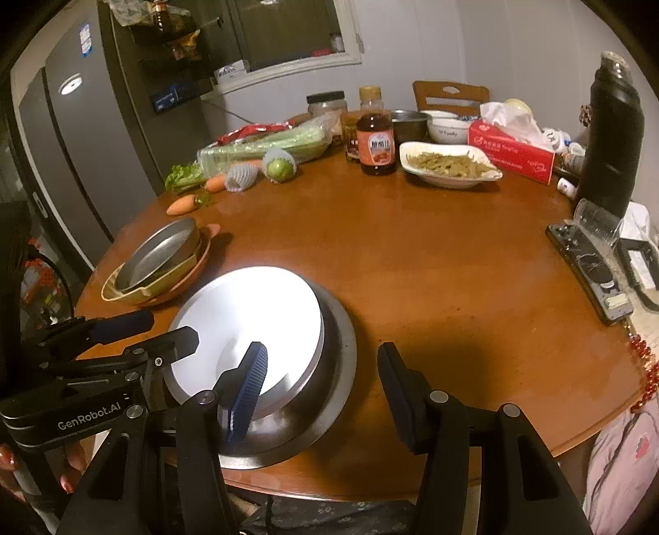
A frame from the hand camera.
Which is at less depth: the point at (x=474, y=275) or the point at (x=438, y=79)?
point at (x=474, y=275)
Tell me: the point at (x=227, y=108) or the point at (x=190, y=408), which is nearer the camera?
point at (x=190, y=408)
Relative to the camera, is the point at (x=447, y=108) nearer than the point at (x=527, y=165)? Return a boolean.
False
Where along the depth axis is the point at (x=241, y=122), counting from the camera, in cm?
121.6
